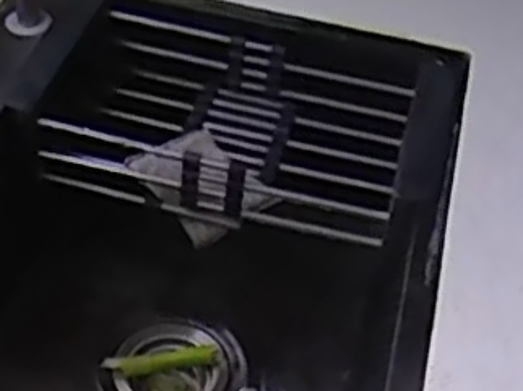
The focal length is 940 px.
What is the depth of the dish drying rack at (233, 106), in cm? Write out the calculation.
Endpoints: (47, 99), (398, 168)
True span ≈ 35.0 cm
Apparent span = √((398 - 47)² + (168 - 99)²) = 358 px
Distance from the camera = focal length · true span / apparent span = 940 · 35.0 / 358 = 91.9 cm
